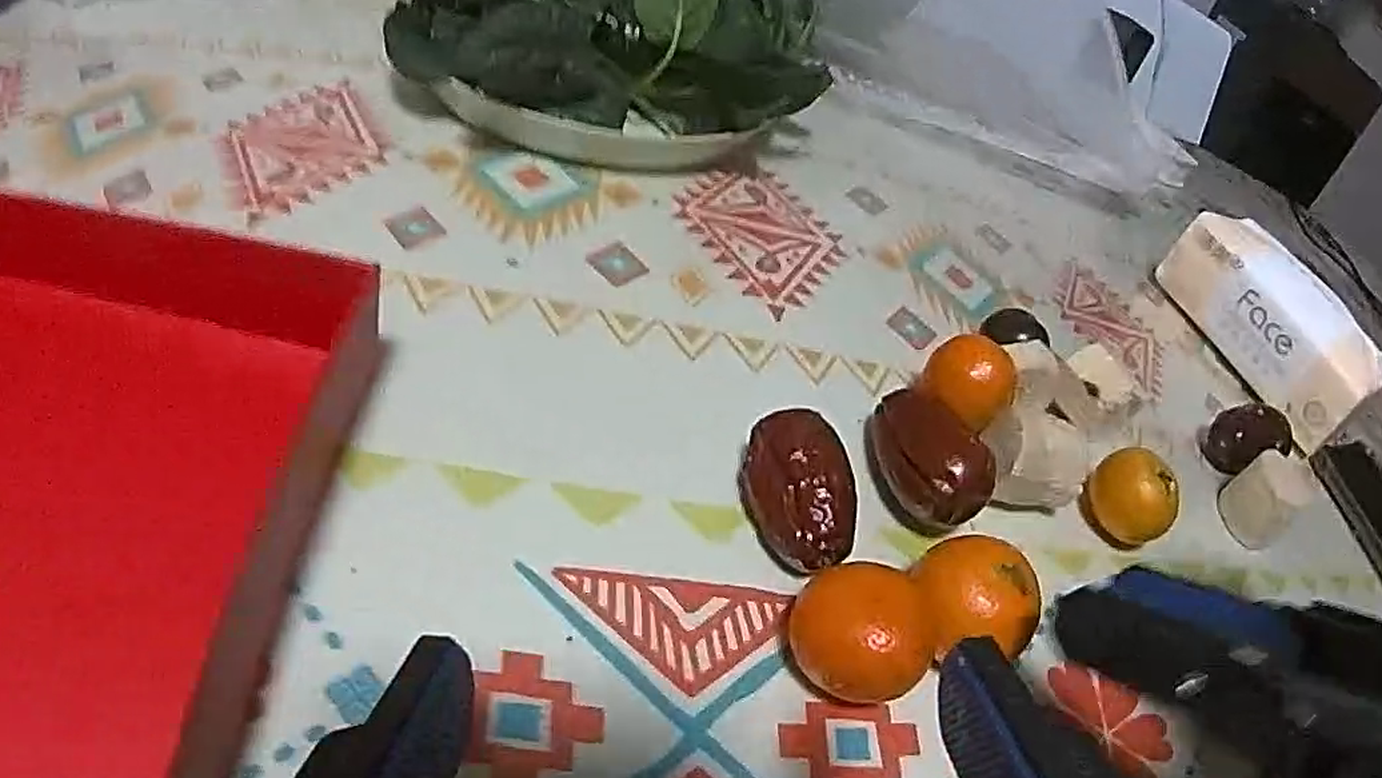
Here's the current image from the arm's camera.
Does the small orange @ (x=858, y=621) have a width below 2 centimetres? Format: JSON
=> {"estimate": false}
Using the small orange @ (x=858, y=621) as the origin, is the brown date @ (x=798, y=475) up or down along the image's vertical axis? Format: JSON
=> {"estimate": "up"}
